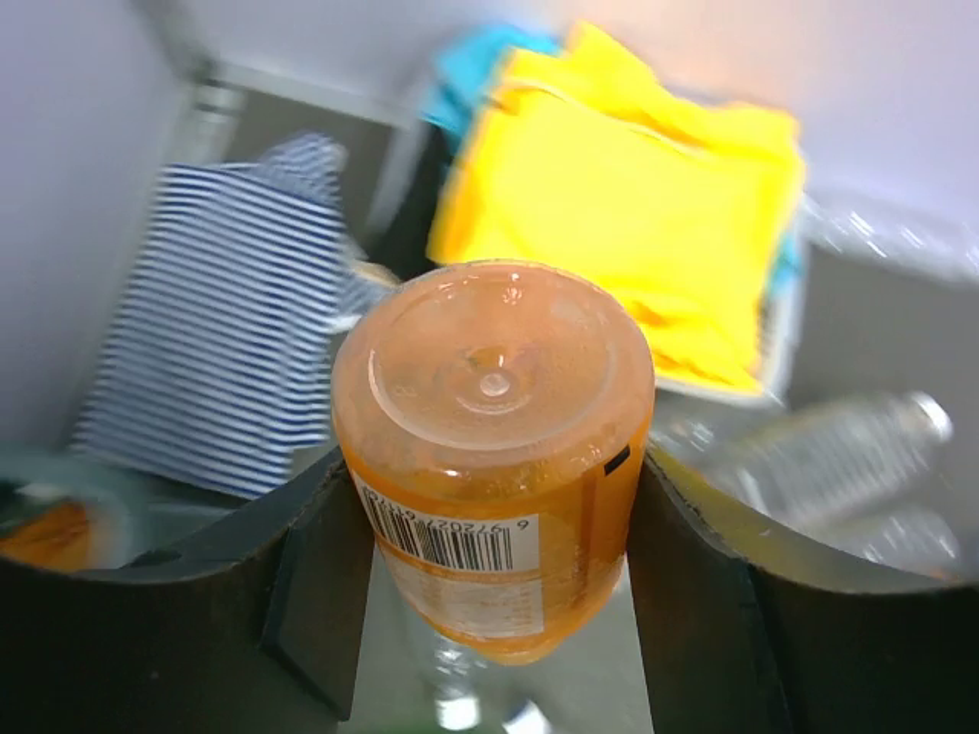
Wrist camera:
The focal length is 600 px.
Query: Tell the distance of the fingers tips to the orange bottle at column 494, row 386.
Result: roughly 4.4 centimetres
